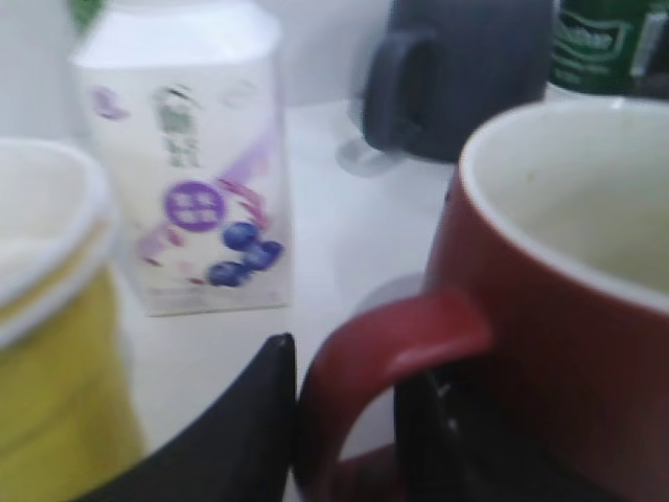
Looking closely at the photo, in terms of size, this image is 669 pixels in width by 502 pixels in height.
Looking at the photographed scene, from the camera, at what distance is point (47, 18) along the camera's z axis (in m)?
0.28

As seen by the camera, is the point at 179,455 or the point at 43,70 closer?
the point at 179,455

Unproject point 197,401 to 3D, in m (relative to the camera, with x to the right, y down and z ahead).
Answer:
(-0.042, 0.052, 0.159)

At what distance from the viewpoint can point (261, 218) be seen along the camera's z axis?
0.542ft

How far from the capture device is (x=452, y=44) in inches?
9.39

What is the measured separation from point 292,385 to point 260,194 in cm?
7.3

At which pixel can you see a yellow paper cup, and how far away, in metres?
(41, 344), 0.088 metres

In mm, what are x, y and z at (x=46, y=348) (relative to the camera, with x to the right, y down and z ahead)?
(-50, 20, 89)

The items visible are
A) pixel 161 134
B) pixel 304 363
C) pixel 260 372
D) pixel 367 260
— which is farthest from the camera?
pixel 367 260

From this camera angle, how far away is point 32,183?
0.12 meters

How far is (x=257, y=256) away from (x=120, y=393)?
62 mm

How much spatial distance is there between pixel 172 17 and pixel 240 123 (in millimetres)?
32

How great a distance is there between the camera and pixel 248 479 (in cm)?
6.6

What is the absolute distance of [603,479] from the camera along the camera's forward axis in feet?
0.28

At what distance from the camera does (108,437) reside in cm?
11.9

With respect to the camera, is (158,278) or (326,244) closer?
(158,278)

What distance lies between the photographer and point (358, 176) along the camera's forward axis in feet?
0.88

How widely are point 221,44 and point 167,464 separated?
0.352 ft
